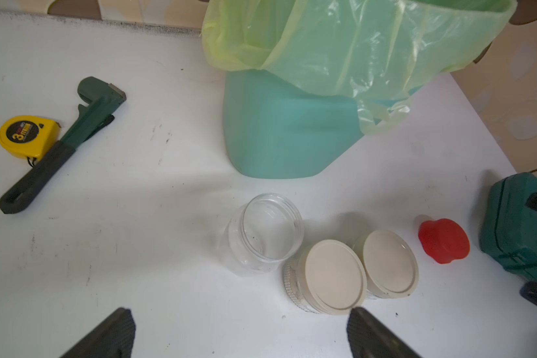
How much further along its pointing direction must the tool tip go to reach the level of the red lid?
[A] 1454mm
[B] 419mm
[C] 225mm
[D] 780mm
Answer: [C]
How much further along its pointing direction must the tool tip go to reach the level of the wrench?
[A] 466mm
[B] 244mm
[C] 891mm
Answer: [B]
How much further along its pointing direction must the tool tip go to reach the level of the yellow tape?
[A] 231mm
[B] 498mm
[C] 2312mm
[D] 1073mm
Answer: [A]
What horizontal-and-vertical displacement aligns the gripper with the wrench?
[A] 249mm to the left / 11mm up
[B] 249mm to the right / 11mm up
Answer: [A]
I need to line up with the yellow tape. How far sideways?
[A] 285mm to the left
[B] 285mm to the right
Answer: [A]
